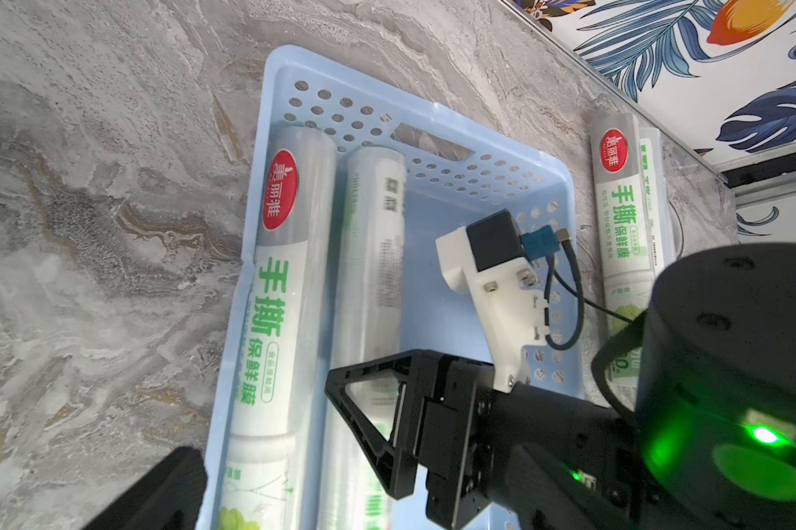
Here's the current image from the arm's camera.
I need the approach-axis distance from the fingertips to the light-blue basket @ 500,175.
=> 22.2 cm
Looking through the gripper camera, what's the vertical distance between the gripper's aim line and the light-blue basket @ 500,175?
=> 3.3 cm up
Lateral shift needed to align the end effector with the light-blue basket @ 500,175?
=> 11.9 cm right
